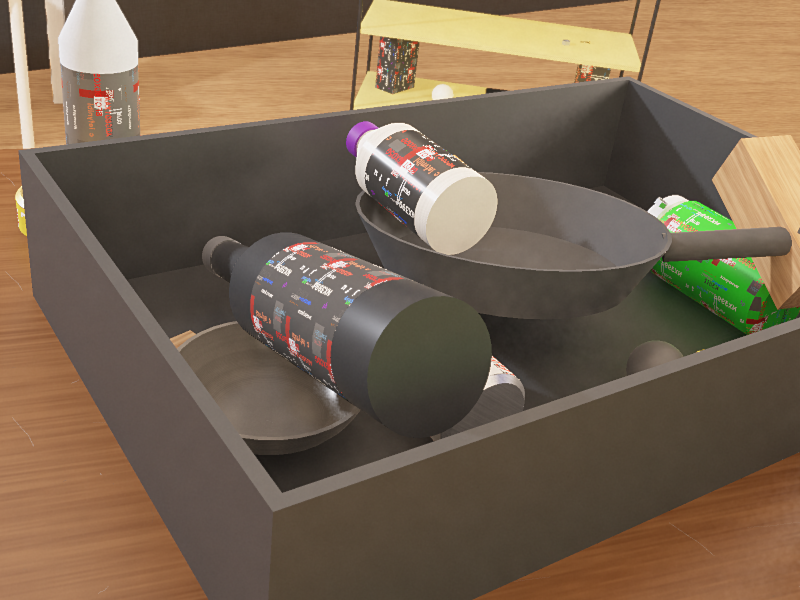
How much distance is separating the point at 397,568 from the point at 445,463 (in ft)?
0.209

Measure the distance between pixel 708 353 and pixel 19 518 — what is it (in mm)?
402

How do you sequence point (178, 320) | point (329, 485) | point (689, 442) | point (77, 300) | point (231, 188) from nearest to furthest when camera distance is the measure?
point (329, 485) → point (689, 442) → point (77, 300) → point (178, 320) → point (231, 188)

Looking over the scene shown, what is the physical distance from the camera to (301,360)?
55.5 centimetres

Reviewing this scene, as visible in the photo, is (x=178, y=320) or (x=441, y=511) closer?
(x=441, y=511)

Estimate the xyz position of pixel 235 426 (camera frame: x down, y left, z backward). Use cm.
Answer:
(8.2, 10.6, -63.1)

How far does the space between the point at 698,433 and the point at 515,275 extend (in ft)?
0.497

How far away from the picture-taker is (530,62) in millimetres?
3748

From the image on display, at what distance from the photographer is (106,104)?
854 millimetres

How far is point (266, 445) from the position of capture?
22.69 inches

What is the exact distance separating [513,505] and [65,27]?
584 mm

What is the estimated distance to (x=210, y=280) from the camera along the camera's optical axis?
0.789 metres

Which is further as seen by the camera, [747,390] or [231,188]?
[231,188]

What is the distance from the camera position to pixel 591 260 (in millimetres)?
787

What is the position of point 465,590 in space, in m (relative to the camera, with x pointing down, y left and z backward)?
(0.158, -0.036, -0.529)

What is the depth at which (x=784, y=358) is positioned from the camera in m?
0.600

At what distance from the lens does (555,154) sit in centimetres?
97.7

